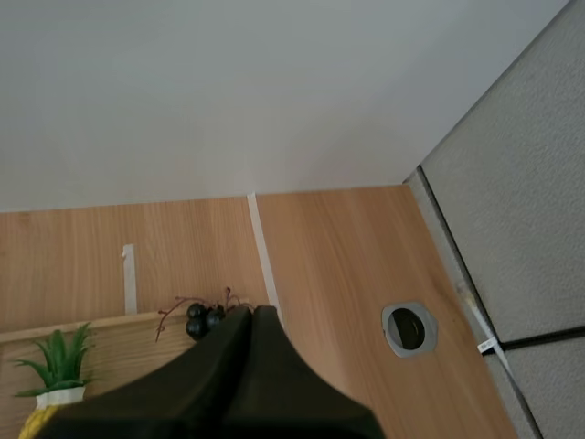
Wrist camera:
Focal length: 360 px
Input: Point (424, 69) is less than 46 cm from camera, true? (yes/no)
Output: yes
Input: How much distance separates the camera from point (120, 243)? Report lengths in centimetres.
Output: 43.2
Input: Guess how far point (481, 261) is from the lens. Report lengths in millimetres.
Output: 467
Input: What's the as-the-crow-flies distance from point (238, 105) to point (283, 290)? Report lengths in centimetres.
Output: 23.2
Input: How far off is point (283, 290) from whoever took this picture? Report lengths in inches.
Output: 17.9
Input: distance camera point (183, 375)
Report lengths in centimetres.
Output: 6.5
